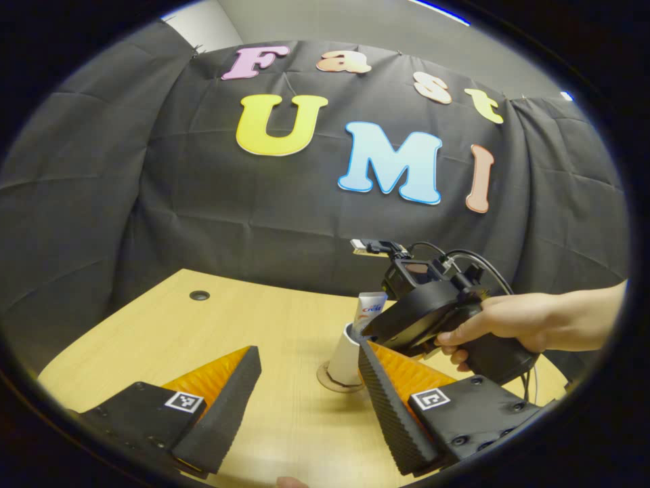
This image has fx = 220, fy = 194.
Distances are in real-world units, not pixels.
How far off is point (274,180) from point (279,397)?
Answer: about 75.0 cm
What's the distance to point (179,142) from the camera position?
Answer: about 68.7 cm
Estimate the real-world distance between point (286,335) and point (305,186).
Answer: about 57.7 cm
